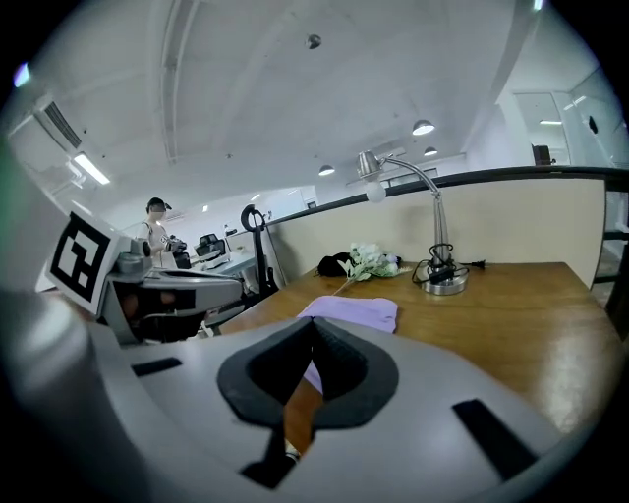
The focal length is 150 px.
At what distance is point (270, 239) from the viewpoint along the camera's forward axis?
4.045ft

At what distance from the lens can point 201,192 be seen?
3.547m

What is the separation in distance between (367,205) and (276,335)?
583 mm

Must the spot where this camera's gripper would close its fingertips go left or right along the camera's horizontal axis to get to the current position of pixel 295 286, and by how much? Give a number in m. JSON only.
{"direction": "left", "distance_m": 0.068}

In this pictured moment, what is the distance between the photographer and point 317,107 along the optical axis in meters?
2.668

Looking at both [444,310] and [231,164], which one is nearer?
[444,310]

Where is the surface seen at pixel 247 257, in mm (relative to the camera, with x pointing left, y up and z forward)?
(662, -125, 1408)

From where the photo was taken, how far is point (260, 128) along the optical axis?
2.969 metres

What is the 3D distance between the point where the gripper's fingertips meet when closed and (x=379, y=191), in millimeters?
337

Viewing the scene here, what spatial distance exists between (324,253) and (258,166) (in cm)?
446.2

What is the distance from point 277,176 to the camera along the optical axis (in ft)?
15.587

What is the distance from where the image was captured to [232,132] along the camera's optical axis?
2760 mm

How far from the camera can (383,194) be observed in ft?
1.093

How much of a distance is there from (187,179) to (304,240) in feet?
13.986

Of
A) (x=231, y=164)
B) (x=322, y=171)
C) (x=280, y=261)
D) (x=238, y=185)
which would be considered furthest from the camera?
(x=322, y=171)

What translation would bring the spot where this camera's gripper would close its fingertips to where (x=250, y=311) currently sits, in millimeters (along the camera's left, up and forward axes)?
(219, -186, 374)

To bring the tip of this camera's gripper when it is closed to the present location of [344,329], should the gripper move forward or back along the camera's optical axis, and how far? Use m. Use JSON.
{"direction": "back", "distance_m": 0.025}

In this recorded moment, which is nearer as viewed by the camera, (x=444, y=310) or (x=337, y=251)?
(x=444, y=310)

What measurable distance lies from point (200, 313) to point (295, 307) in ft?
1.192

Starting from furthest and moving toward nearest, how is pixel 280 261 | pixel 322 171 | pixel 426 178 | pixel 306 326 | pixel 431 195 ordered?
pixel 322 171 → pixel 280 261 → pixel 431 195 → pixel 426 178 → pixel 306 326

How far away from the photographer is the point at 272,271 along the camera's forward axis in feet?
3.499

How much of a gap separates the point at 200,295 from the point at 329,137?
4951mm

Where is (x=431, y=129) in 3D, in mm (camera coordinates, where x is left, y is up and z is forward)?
(-2611, 2562, 2213)

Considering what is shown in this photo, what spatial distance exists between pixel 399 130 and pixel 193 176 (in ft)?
19.420

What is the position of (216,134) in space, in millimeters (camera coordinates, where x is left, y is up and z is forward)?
(2261, 2612, 2609)

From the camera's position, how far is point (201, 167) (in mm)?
3097

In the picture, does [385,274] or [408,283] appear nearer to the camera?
[408,283]
